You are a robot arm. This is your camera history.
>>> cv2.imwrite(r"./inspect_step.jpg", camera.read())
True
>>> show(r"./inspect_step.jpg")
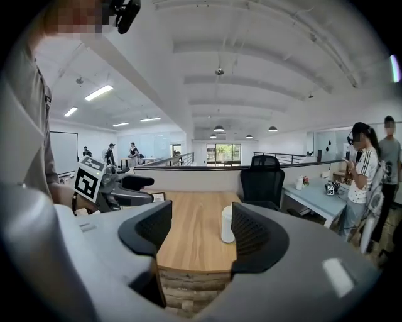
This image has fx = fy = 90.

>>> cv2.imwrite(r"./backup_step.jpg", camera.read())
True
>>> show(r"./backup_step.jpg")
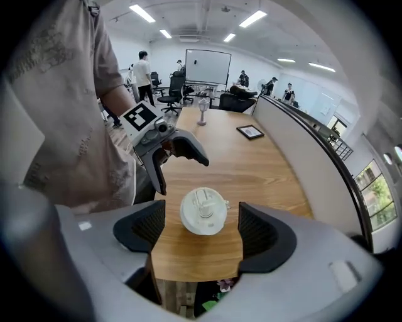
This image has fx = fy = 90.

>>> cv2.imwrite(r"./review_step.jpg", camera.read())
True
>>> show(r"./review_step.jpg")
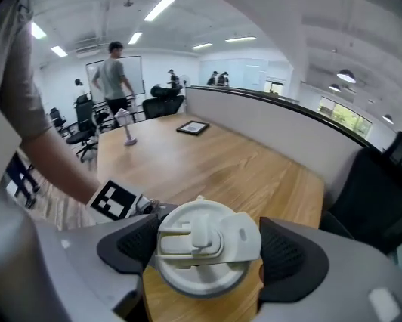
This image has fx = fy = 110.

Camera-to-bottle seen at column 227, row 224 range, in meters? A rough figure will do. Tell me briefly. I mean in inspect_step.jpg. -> Around 0.4 m.
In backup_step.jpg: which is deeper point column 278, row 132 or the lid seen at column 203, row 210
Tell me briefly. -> Farther: point column 278, row 132
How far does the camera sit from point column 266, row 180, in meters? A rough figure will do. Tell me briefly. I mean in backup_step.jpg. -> It's 0.4 m away.
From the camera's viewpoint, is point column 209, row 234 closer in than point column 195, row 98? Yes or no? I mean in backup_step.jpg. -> yes
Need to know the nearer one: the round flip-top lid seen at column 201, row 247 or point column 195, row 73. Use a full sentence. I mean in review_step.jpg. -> The closer one is the round flip-top lid seen at column 201, row 247.
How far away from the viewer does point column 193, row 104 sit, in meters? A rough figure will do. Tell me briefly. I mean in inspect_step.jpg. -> The depth is 4.4 m.
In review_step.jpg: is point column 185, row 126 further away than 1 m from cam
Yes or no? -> no
